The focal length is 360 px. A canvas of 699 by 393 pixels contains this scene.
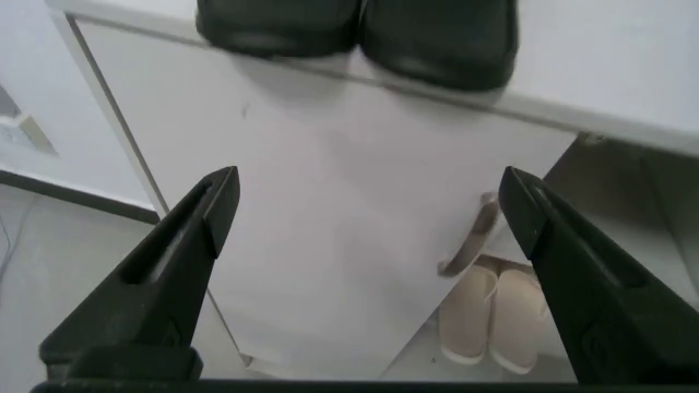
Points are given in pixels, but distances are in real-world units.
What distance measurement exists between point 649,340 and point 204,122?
0.244 m

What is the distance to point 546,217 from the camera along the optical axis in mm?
98

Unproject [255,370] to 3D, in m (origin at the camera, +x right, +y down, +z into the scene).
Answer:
(-0.185, 0.349, 0.708)

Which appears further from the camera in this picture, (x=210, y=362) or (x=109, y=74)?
(x=210, y=362)

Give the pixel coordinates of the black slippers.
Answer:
(355,26)

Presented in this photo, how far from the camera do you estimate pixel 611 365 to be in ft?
0.241

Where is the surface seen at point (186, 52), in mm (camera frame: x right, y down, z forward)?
(-91, -81, 200)

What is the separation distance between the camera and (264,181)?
27.4 cm

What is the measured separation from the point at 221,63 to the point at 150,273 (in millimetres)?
152

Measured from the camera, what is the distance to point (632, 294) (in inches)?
2.89

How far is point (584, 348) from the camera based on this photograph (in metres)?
0.082

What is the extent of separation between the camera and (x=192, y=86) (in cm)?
21.8

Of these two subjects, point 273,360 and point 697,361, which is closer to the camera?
point 697,361

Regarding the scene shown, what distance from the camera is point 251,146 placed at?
24.7cm

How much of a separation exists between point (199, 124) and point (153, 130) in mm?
43

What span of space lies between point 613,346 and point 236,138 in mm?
227

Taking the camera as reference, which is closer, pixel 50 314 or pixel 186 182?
pixel 186 182

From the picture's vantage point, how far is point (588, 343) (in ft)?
0.265
